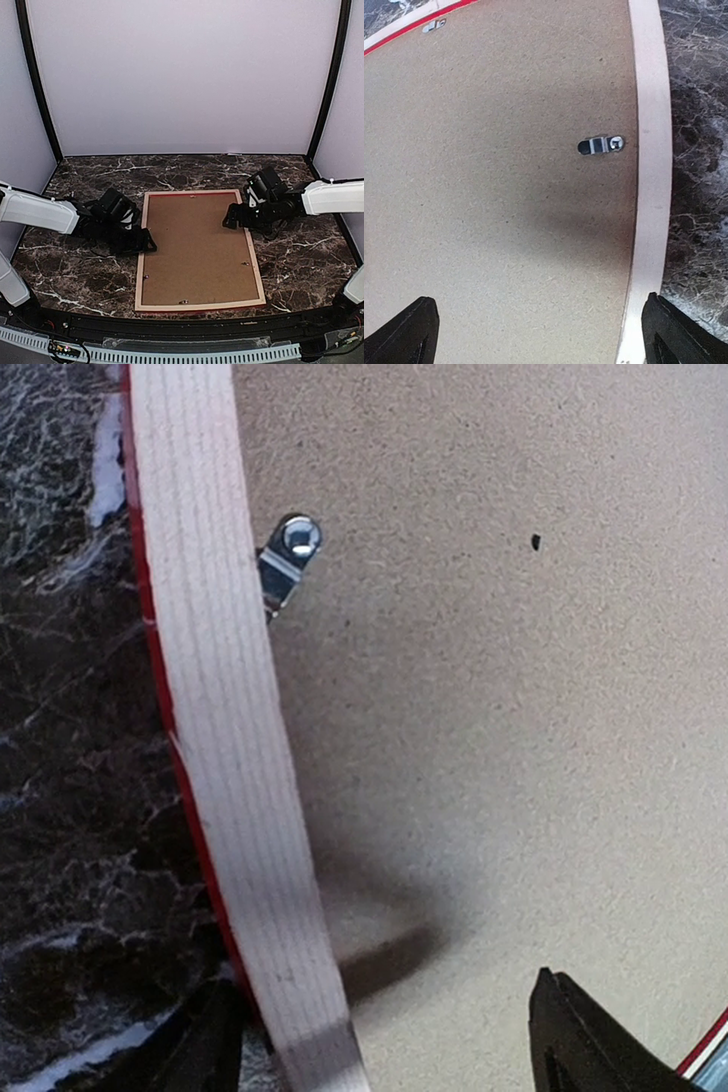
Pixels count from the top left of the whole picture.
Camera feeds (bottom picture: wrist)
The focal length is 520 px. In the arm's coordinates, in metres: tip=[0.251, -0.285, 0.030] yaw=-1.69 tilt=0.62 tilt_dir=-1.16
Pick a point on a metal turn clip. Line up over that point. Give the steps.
Metal turn clip: at (288, 558)
Spot straight below the gripper: (352, 975)
Offset right in the picture ≈ -0.010 m
Offset up in the picture ≈ 0.084 m
Picture right, in the arm's axes = (cos(yaw), sin(yaw)) = (cos(-1.69), sin(-1.69)) = (-0.119, -0.993)
Picture up, in the arm's axes = (-sin(yaw), cos(yaw)) = (0.993, -0.119)
Move = offset right · picture right + offset up · picture up = -0.010 · (-0.119, -0.993) + 0.084 · (0.993, -0.119) = (0.085, 0.000) m
New position = tip + move = (0.251, -0.285) + (0.085, 0.000) = (0.336, -0.285) m
Length of the move = √(0.085² + 0.000²) = 0.085 m
Already lined up (within 0.02 m)? 0.085 ≥ 0.02, so no
